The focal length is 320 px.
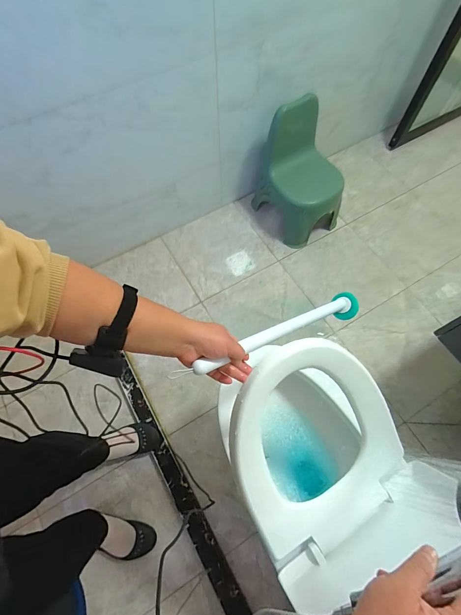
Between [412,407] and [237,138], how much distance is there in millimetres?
1188

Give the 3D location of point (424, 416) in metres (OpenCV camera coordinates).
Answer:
(0.698, 0.394, 1.135)

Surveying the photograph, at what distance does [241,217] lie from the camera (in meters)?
1.45

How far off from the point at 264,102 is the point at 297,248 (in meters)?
0.58

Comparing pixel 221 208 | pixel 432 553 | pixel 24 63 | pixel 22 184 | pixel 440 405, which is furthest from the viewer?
pixel 221 208

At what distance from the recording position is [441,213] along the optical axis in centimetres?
154.0

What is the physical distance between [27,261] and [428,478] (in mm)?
827

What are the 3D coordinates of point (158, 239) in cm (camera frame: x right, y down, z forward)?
(-31.7, -30.2, 140.0)

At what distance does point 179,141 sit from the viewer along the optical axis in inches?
43.67

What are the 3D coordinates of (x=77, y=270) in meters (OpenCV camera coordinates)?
(-0.181, -0.043, 0.374)

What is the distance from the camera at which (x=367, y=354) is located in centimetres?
120.8

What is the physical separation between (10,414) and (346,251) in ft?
4.87

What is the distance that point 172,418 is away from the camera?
1.11 metres

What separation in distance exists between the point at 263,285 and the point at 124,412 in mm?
727

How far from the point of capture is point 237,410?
52.2 cm

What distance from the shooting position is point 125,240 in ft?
4.36

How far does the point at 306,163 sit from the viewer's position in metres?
1.27

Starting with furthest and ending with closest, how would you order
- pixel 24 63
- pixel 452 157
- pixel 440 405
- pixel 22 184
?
pixel 452 157 → pixel 440 405 → pixel 22 184 → pixel 24 63

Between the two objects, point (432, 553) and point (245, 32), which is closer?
point (432, 553)

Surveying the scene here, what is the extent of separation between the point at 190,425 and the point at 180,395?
0.11 meters

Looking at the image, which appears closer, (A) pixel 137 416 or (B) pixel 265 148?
(A) pixel 137 416

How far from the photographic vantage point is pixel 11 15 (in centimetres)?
77.3

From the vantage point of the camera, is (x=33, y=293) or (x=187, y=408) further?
(x=187, y=408)
